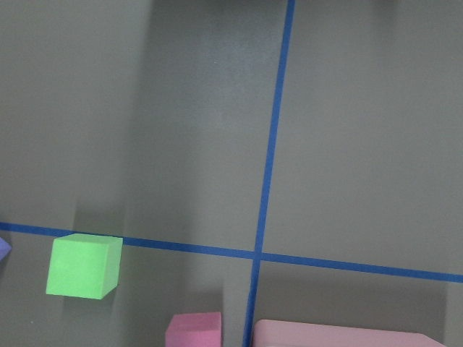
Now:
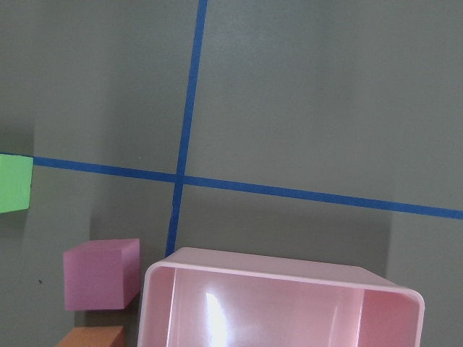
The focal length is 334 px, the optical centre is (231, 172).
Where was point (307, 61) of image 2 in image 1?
[367, 148]
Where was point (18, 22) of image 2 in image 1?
[110, 115]
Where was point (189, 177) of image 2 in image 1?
[266, 254]
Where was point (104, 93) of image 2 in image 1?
[188, 178]
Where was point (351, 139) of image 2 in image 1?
[408, 217]
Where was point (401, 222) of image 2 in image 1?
[455, 291]
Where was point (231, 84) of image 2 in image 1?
[301, 169]
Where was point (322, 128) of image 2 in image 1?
[383, 208]
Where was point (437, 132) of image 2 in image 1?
out of view
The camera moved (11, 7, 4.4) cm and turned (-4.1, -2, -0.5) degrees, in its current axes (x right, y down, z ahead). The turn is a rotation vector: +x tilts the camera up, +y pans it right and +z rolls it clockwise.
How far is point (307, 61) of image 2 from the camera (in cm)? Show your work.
Match in image 1: (367, 148)
Lens distortion: small
Without the rotation = (367, 148) rotated by (4.1, 2, 0.5) degrees = (382, 125)
Shift in x = 382 - 307 = 75 px
Pixels from centre = 382 - 231 = 151 px
Depth = (focal length * move right - pixels from centre * move ahead) / shift = (334 * 11 - 151 * 4.4) / 75 = (3674 - 664.4) / 75 = 3009.6 / 75 = 40.1 cm
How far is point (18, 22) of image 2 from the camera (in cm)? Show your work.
Match in image 1: (110, 115)
Lens distortion: small
Without the rotation = (110, 115) rotated by (4.1, 2, 0.5) degrees = (122, 90)
Shift in x = 122 - 18 = 104 px
Pixels from centre = 122 - 231 = -109 px
Depth = (focal length * move right - pixels from centre * move ahead) / shift = (334 * 11 - (-109) * 4.4) / 104 = (3674 - (-479.6)) / 104 = 4153.6 / 104 = 39.9 cm
